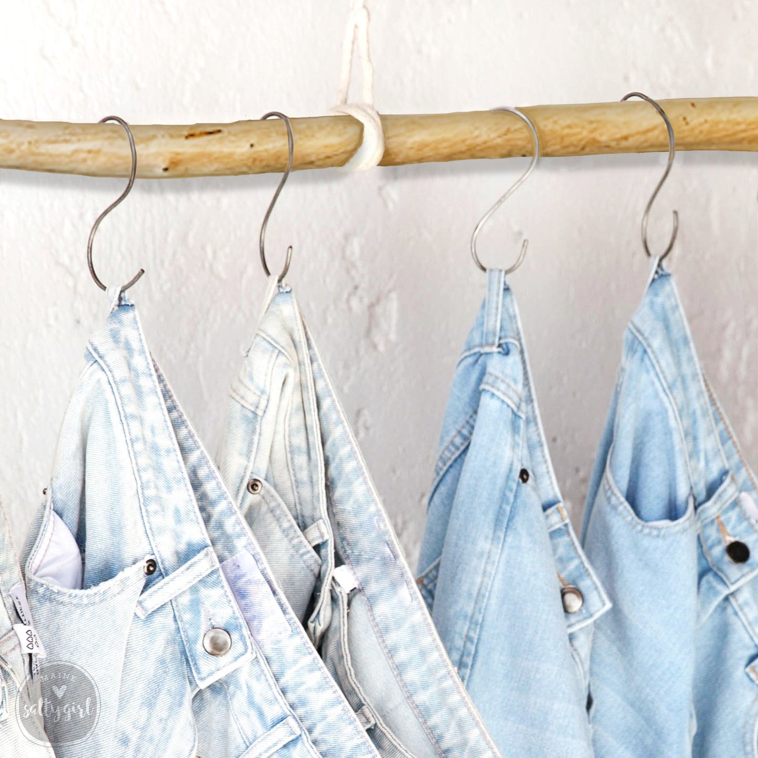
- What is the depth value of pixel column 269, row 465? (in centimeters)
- I'd say 94.3 cm.
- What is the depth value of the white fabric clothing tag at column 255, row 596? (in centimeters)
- I'd say 86.8 cm.
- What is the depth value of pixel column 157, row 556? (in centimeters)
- I'd say 85.2 cm.
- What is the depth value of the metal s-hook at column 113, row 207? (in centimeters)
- I'd say 87.4 cm.
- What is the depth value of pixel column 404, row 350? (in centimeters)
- I'd say 127.8 cm.
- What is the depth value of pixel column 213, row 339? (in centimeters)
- I'd say 117.9 cm.
